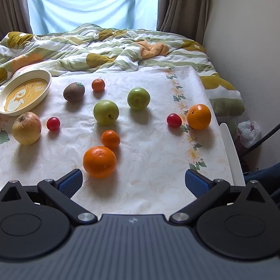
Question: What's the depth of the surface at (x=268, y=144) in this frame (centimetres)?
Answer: It's 62.5 cm away.

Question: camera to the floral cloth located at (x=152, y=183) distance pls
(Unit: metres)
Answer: 0.278 m from the camera.

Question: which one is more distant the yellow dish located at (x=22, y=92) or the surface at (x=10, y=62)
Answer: The surface at (x=10, y=62) is further away.

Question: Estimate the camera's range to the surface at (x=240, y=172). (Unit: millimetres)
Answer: Roughly 258 mm from the viewpoint.

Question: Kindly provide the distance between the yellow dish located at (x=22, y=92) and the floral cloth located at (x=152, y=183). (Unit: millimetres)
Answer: Estimated: 452 mm.

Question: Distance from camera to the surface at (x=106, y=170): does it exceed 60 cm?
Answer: no

